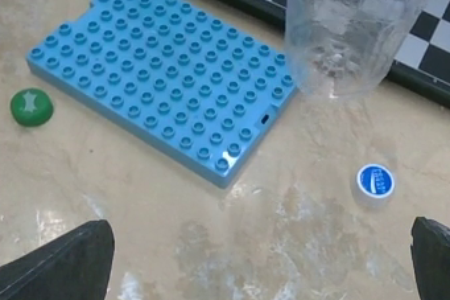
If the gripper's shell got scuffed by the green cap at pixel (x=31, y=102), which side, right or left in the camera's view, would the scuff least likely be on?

Right

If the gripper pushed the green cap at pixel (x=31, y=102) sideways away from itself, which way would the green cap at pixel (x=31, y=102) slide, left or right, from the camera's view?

Left

